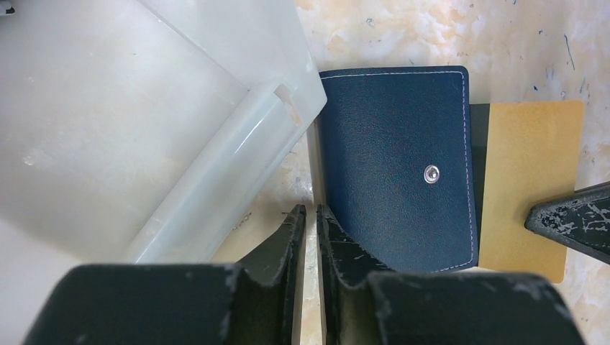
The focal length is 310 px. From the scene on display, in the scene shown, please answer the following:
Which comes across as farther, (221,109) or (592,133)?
(592,133)

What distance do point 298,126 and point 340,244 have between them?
0.045 meters

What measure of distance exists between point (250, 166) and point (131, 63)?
0.070 m

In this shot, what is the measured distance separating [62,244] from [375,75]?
0.486 feet

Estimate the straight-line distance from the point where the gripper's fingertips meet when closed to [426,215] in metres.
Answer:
0.056

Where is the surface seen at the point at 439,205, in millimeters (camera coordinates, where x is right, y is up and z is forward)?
(63, -16, 151)

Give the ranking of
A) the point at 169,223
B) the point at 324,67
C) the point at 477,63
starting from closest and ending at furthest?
the point at 169,223
the point at 324,67
the point at 477,63

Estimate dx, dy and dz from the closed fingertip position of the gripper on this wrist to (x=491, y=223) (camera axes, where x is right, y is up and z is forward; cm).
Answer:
(9.2, -0.7, 0.7)

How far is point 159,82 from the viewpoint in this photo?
5.07 inches

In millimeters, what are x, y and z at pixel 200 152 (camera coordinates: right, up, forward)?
(-48, 9, 135)

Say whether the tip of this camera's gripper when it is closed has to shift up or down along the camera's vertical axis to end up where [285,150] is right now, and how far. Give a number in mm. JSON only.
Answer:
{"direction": "up", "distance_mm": 27}

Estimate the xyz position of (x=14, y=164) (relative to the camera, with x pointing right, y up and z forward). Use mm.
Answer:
(-111, 3, 115)

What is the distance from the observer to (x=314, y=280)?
156mm

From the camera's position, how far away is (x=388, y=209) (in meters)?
0.144

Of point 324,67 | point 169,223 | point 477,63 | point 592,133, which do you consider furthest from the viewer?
point 592,133

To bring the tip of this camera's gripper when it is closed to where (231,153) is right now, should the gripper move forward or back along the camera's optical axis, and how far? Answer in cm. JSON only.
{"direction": "back", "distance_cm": 5.0}

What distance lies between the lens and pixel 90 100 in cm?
12.2

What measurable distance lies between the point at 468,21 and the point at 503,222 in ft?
0.375

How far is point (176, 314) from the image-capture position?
0.034 meters

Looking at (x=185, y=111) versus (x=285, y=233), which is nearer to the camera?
(x=285, y=233)

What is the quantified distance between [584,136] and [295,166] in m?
0.209

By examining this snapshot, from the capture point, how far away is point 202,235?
105 mm

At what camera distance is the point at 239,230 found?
14.4 centimetres

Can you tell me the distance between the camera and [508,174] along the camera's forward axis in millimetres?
150

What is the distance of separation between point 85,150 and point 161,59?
4.8cm

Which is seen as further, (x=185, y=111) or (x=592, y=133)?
(x=592, y=133)

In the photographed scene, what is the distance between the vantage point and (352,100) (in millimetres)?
138
